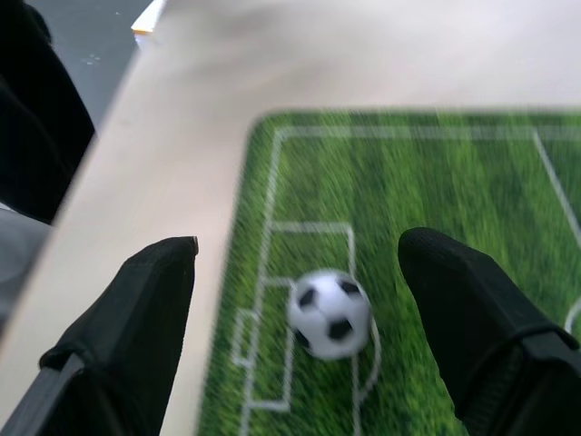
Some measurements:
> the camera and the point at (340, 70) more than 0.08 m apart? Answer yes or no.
yes
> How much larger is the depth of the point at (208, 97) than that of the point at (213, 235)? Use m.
0.044 m
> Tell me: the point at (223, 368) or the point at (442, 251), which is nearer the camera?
the point at (442, 251)
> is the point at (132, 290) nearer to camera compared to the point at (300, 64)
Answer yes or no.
yes
